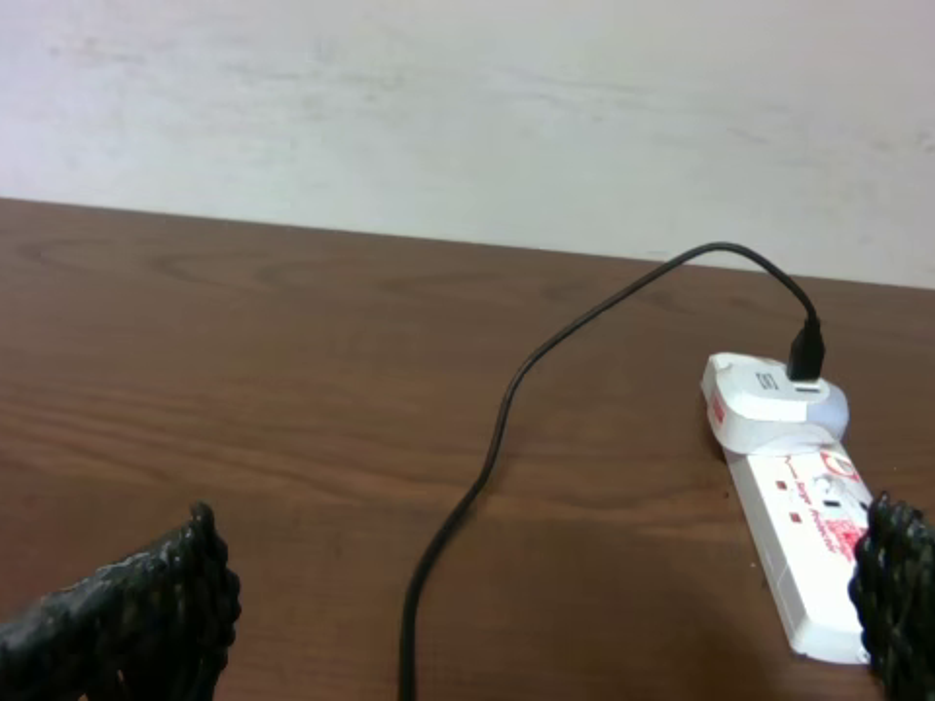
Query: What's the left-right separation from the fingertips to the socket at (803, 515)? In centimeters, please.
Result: Right by 12.9 cm
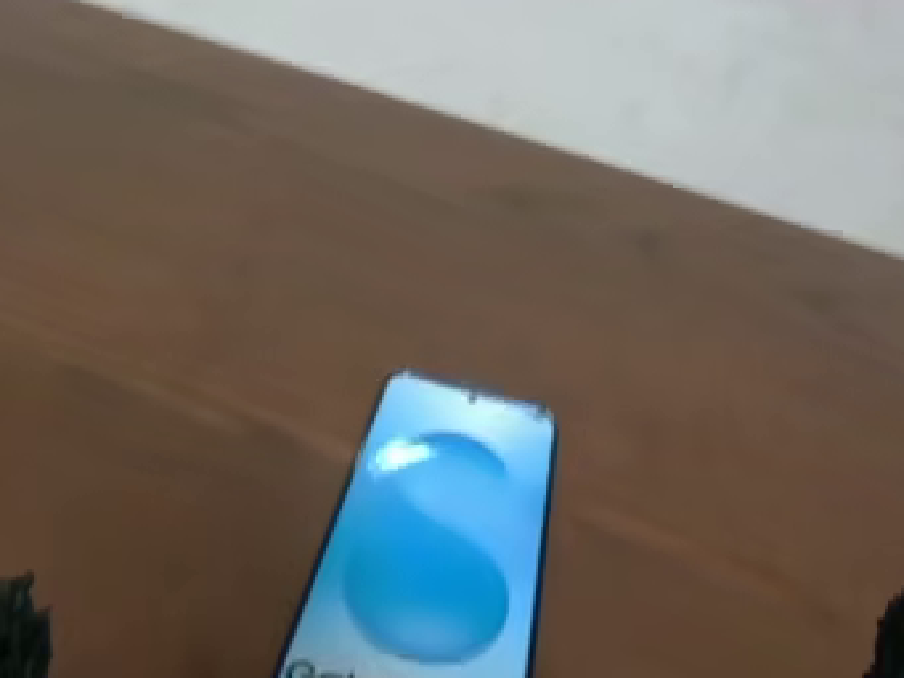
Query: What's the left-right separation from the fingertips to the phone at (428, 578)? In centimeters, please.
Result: Left by 1.3 cm
